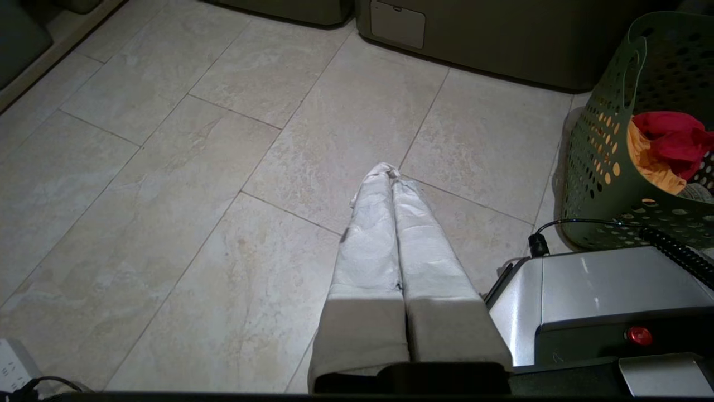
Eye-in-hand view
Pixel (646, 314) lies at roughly 46.1 centimetres from the camera.
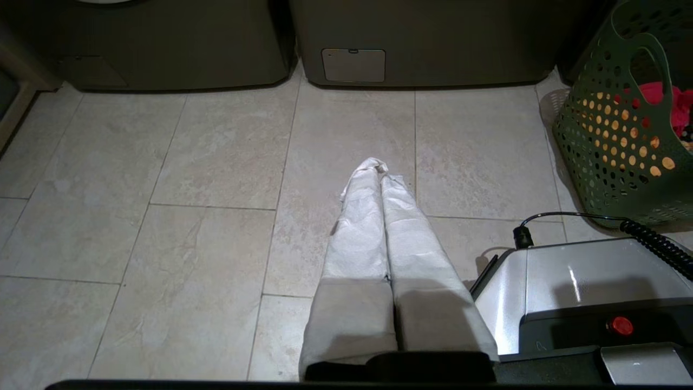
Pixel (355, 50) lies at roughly 85.2 centimetres from the camera.
